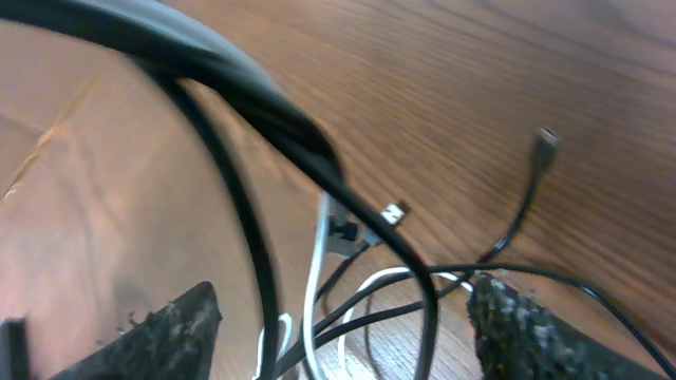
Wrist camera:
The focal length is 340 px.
From the viewpoint of this photo, the black plug located at x=544, y=143 is 8.6 inches away.
From the viewpoint of this photo, the point at x=232, y=147 is 14.7 inches away.
From the viewpoint of this photo, the point at x=429, y=214 is 9.5 inches away.
From the viewpoint of this photo, the point at x=332, y=350 is 9.4 inches away.
From the viewpoint of this photo, the point at x=394, y=193 is 10.2 inches away.
From the viewpoint of this photo, the point at x=653, y=160 is 7.4 inches away.
